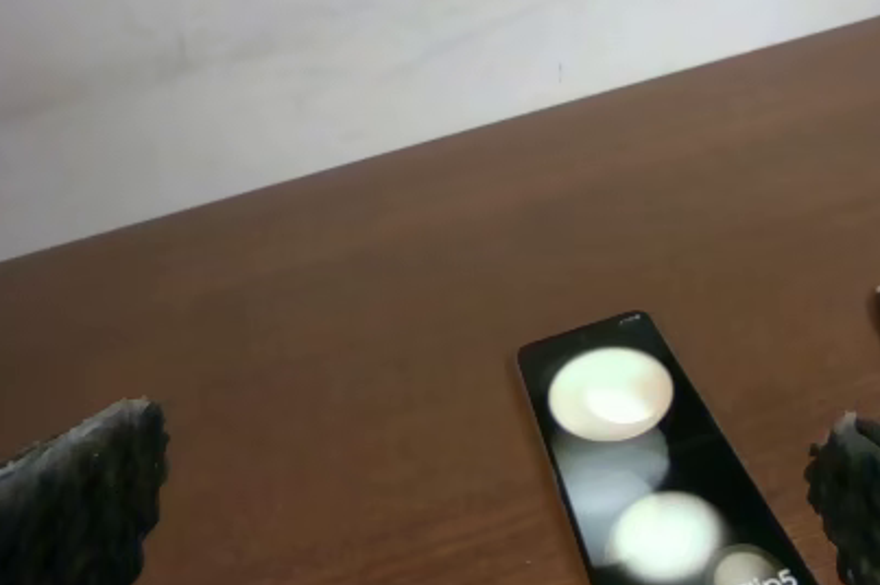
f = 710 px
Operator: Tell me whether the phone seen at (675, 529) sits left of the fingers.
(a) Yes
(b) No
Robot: (b) No
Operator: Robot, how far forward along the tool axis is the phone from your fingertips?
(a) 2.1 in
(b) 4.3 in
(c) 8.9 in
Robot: (b) 4.3 in
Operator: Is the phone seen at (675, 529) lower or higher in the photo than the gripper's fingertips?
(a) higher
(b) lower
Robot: (b) lower
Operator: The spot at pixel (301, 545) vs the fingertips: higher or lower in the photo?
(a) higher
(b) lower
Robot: (b) lower
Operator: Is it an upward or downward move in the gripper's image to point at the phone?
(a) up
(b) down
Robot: (b) down
